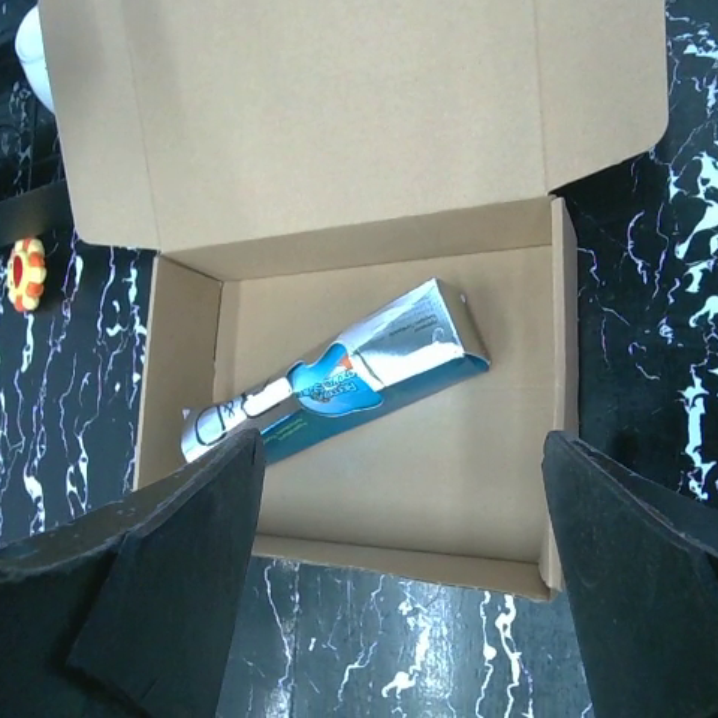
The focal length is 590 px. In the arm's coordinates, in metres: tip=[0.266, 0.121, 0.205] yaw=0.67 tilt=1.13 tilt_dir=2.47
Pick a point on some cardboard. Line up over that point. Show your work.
Cardboard: at (314, 156)
Where the gripper would land: (555, 464)
Gap right in the picture ~ -0.104 m
Gap up in the picture ~ 0.168 m
Picture right, in the arm's axes = (cos(yaw), sin(yaw)) = (cos(0.67), sin(0.67)) = (0.784, 0.621)
Picture up, in the arm's axes = (-sin(yaw), cos(yaw)) = (-0.621, 0.784)
Move = gap right * picture right + gap up * picture up = -0.104 * (0.784, 0.621) + 0.168 * (-0.621, 0.784) = (-0.186, 0.067) m
Goal = tip + move = (0.266, 0.121) + (-0.186, 0.067) = (0.080, 0.188) m
Length of the move = sqrt((-0.186)**2 + 0.067**2) = 0.198 m
Lined up to begin with (within 0.02 m)? 0.198 >= 0.02, so no
